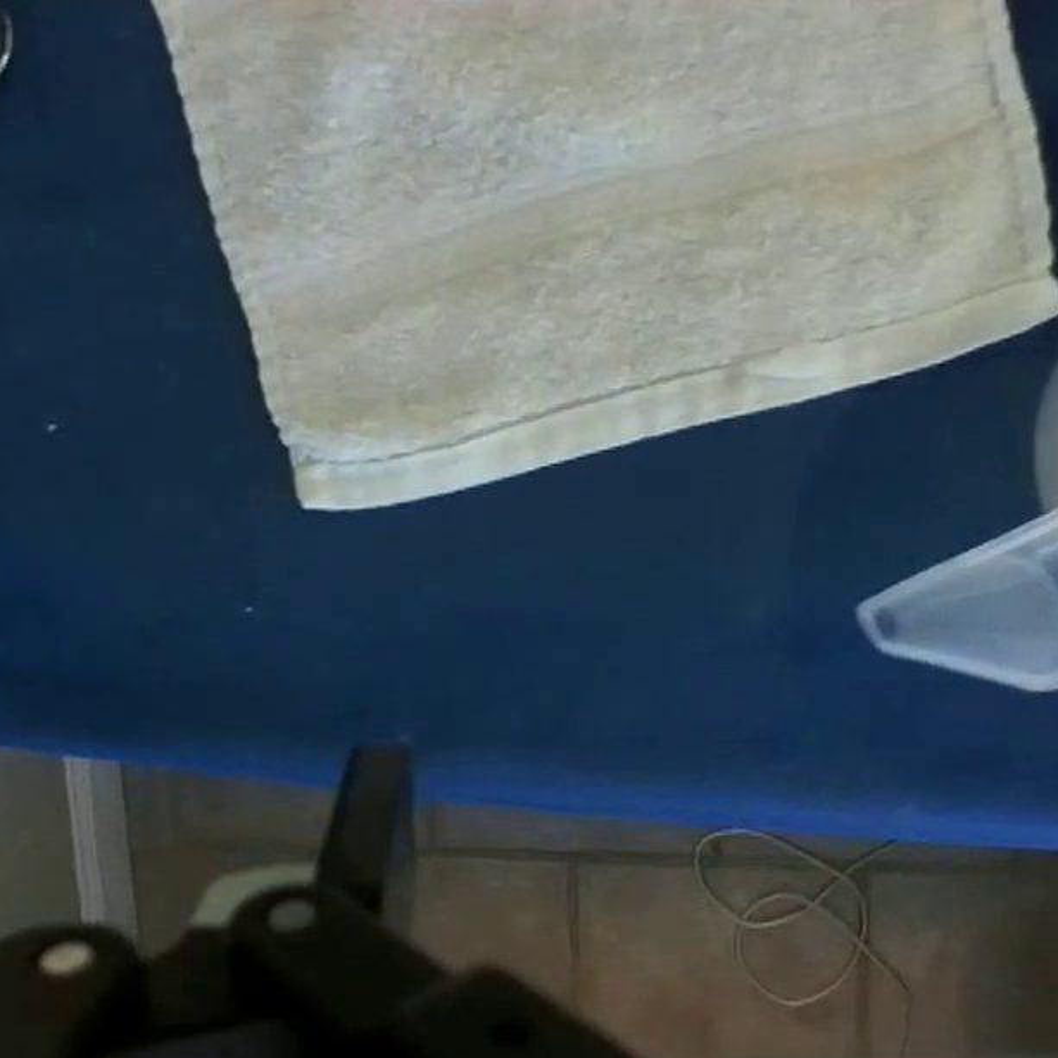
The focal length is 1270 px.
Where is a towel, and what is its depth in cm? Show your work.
Location: (615, 221)
Opposite edges: (230, 264), (1015, 67)
Span in pixels = √((1015 − 230)² + (264 − 67)²) = 809 px
Physical span ≈ 23.7 cm
Distance from the camera = focal length × physical span ÷ span in pixels = 1270 × 23.7 ÷ 809 = 37.2 cm
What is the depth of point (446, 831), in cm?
142.5
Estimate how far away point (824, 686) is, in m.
0.391
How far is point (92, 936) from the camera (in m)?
0.109
